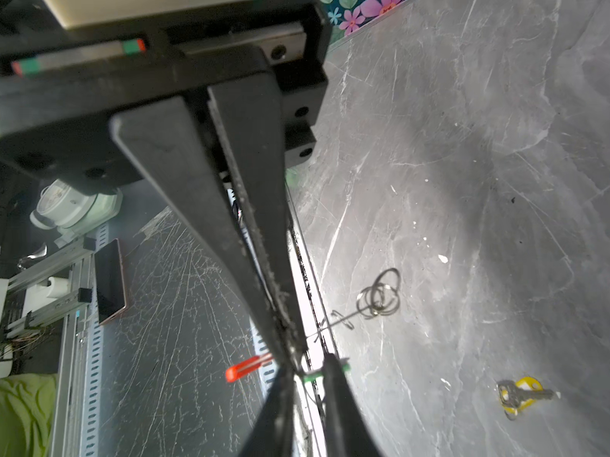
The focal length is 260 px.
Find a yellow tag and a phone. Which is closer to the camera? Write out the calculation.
Yellow tag: at (529, 384), depth ≈ 29.9 cm
Phone: at (111, 276), depth ≈ 56.3 cm
Depths: 29.9 < 56.3
Answer: yellow tag
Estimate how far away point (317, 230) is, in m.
0.449
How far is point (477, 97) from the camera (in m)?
0.429
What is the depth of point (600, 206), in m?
0.328
